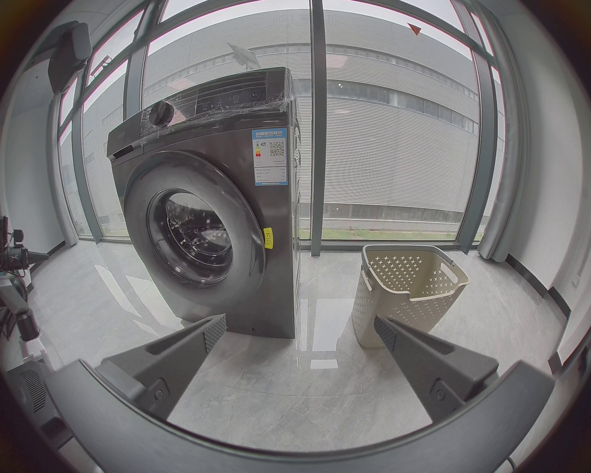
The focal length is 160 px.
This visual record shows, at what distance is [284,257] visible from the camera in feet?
1.27

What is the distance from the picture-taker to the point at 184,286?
48.6 cm

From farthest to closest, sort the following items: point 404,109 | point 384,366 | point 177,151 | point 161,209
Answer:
point 404,109, point 384,366, point 161,209, point 177,151

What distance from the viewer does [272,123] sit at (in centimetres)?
25.4

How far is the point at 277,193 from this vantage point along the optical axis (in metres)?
0.32

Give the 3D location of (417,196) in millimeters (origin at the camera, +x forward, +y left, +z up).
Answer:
(1048, -948, 309)

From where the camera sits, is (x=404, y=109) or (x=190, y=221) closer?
(x=190, y=221)

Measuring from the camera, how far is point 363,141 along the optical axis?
0.91 metres

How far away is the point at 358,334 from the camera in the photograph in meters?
0.56

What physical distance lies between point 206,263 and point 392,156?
1240 mm

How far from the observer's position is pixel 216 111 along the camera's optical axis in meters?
0.24

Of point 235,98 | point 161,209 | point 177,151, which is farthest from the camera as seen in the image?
point 161,209

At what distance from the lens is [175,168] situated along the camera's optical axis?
1.001 ft

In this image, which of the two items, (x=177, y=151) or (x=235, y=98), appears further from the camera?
(x=177, y=151)

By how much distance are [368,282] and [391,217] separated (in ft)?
2.98

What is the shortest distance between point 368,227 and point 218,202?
3.771ft

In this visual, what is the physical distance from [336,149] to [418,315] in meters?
0.98

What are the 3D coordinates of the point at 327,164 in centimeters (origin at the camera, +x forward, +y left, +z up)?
(98.9, -20.2, 46.8)

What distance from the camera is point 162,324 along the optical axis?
57.9 centimetres

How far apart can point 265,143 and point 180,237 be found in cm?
39.7

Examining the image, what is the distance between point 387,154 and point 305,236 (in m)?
0.82

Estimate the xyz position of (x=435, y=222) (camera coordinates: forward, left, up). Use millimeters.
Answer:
(1141, -1246, 117)

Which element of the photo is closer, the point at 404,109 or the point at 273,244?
the point at 273,244
